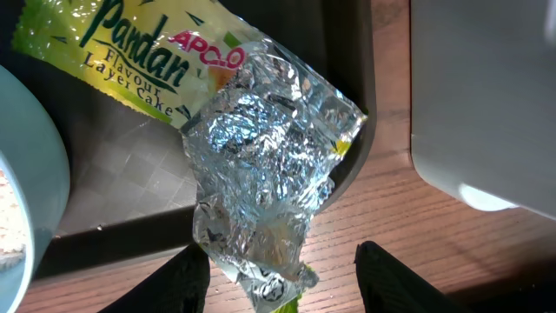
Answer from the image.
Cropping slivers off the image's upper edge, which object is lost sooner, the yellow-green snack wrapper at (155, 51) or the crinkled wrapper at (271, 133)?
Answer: The yellow-green snack wrapper
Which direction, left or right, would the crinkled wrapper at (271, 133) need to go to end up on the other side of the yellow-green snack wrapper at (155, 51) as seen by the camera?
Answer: Left
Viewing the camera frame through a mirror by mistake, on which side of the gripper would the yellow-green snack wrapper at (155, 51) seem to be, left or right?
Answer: Right
